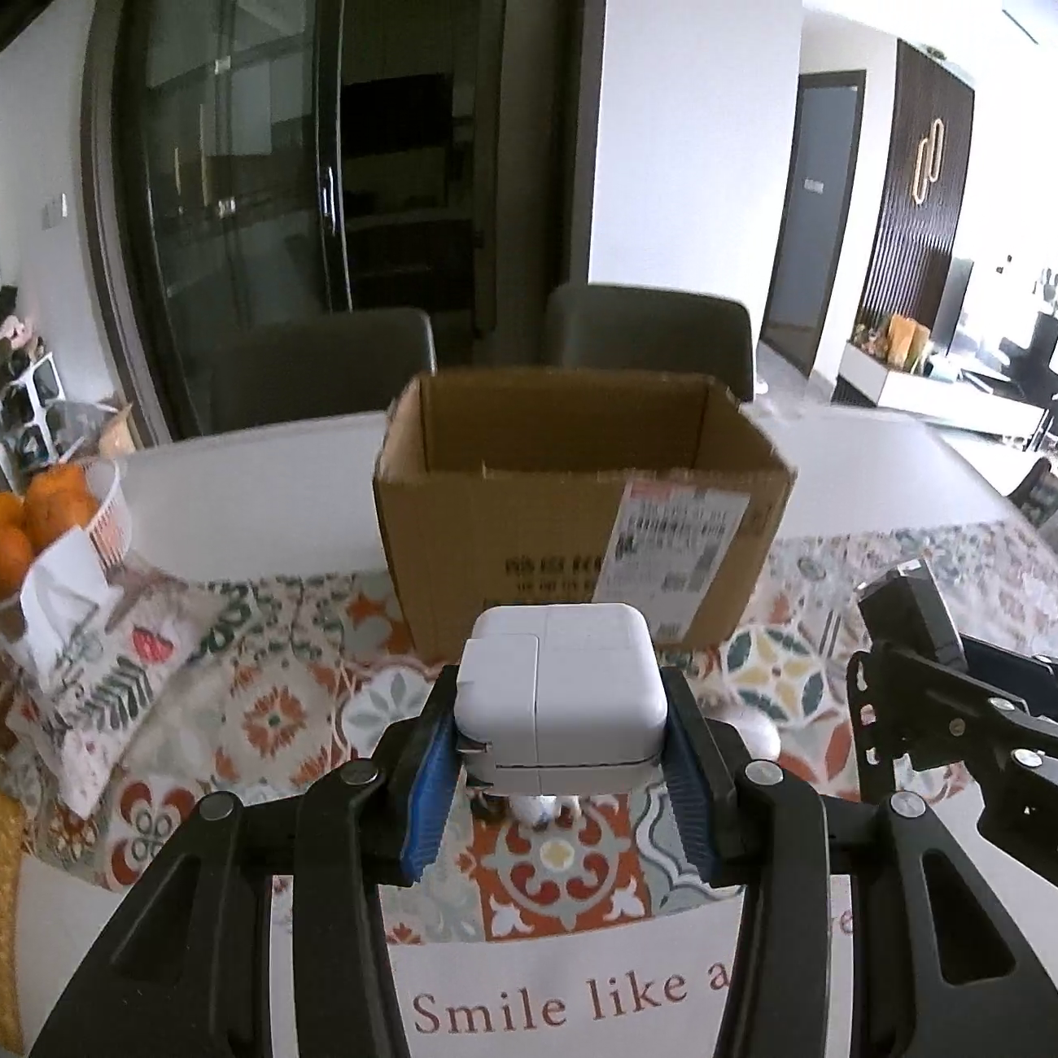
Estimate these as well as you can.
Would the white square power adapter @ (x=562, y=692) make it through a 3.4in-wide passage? yes
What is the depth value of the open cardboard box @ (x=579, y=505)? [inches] Roughly 10.0in.
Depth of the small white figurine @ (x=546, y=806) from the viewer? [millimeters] Roughly 251mm.
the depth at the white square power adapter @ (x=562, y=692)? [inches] Approximately 3.8in.
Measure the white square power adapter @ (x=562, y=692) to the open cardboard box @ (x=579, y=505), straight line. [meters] They're about 0.166m apart.
